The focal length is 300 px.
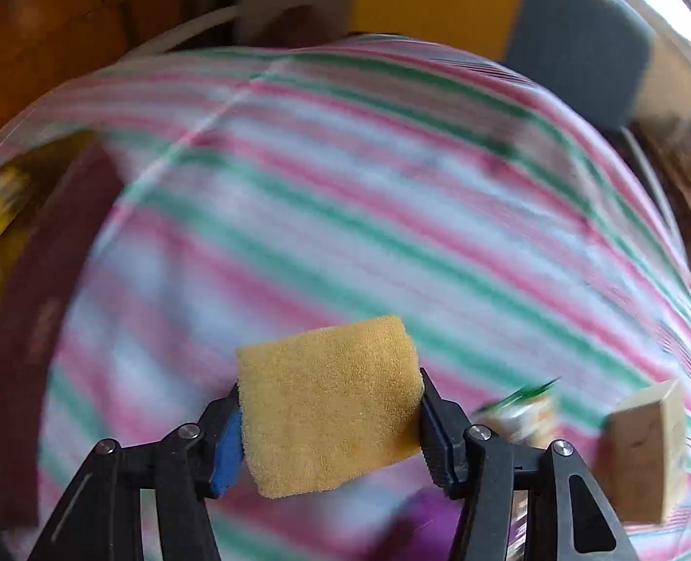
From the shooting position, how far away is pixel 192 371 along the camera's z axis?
12.4cm

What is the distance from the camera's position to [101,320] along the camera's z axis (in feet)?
0.411

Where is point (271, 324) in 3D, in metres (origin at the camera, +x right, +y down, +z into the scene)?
(-0.036, 0.021, 0.141)

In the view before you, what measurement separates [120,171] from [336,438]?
0.222 metres

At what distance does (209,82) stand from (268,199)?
0.206 m

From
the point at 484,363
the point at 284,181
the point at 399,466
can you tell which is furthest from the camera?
the point at 284,181

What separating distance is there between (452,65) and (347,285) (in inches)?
9.67

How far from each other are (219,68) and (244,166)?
20.2 centimetres

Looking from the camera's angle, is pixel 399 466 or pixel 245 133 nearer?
pixel 399 466

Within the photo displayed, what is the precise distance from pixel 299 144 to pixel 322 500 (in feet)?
0.721

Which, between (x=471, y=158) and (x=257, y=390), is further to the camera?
(x=471, y=158)

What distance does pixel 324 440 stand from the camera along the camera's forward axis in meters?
0.089

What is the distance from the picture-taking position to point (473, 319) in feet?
0.505

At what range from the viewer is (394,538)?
9.9cm

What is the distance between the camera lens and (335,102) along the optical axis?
0.759 feet

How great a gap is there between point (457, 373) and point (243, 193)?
162mm

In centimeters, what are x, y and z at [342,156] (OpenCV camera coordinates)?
(-0.2, -8.8, 19.8)

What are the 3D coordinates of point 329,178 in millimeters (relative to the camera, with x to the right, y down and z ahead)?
(-10, -67, 187)

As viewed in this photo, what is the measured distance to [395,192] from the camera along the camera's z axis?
7.39 inches

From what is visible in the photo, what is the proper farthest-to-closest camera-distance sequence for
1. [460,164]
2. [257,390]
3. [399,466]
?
[460,164]
[399,466]
[257,390]

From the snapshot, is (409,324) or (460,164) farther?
(460,164)

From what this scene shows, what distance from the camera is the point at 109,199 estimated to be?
157mm

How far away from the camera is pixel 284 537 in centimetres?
9.5
